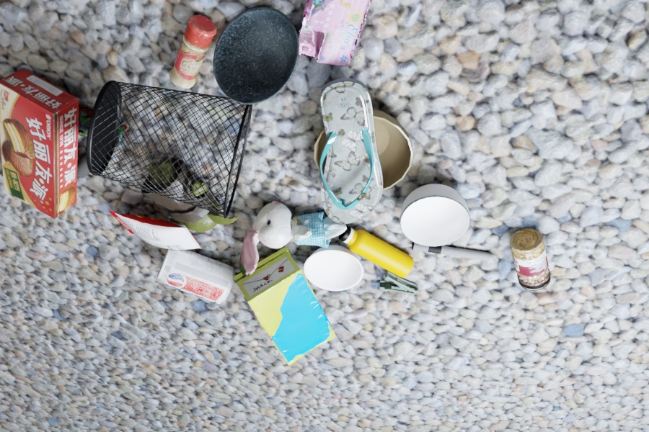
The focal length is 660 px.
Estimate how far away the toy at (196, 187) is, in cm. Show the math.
Endpoints: (153, 163), (228, 224)
Actual size ≈ 16.6 cm
Apparent size = sqrt((228 - 153)^2 + (224 - 163)^2) = 97 px
Depth = focal length * actual size / apparent size = 660 * 16.6 / 97 = 112.9 cm
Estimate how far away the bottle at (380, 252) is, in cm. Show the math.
Endpoints: (343, 232), (411, 269)
Actual size ≈ 14.0 cm
Apparent size = sqrt((411 - 343)^2 + (269 - 232)^2) = 77 px
Depth = focal length * actual size / apparent size = 660 * 14.0 / 77 = 120.0 cm
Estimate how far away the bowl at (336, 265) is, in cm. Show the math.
Endpoints: (302, 268), (363, 268)
Actual size ≈ 11.4 cm
Apparent size = 363 - 302 = 61 px
Depth = focal length * actual size / apparent size = 660 * 11.4 / 61 = 123.3 cm
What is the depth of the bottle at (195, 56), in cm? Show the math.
Endpoints: (205, 16), (180, 87)
Actual size ≈ 11.1 cm
Apparent size = sqrt((205 - 180)^2 + (87 - 16)^2) = 75 px
Depth = focal length * actual size / apparent size = 660 * 11.1 / 75 = 97.7 cm
